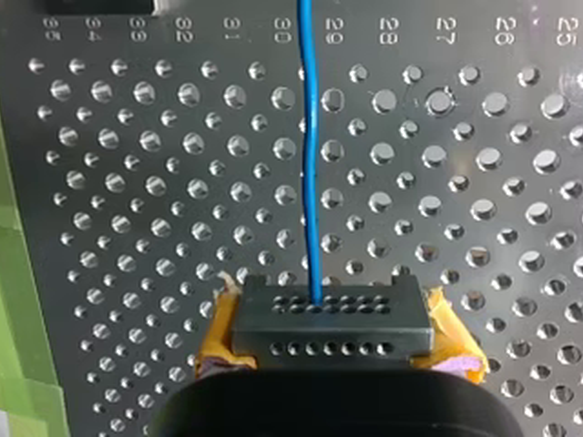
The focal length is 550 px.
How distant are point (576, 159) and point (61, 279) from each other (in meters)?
0.24

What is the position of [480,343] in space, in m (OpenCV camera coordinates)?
(0.081, 0.053, 0.230)

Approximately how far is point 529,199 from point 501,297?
0.04 meters

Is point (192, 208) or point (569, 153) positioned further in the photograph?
point (192, 208)

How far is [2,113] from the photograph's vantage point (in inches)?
10.12

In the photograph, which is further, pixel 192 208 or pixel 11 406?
pixel 11 406

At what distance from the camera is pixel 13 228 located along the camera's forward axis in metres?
0.28

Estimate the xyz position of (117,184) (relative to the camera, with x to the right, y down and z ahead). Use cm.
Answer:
(-7.9, -1.5, 25.5)

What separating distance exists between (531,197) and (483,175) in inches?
0.76

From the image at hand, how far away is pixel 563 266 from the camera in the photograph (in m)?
0.21

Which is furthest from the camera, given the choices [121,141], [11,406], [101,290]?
[11,406]

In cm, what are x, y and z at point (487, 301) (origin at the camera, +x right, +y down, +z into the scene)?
(8.1, 3.4, 22.2)

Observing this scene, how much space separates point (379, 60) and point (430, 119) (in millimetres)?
29

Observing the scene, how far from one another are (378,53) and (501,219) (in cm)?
7.9

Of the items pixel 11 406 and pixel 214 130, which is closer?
pixel 214 130

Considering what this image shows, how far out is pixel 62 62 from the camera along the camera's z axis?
0.24 metres

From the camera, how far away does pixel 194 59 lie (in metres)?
0.22

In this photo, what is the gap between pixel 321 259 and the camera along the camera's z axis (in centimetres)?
23.8

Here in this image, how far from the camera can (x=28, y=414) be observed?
325mm

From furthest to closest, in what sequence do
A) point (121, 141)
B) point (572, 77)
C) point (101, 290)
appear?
point (101, 290), point (121, 141), point (572, 77)

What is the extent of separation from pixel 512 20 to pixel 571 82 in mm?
29

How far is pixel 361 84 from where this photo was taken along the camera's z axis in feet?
0.68

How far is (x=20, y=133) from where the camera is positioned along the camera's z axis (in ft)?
0.85
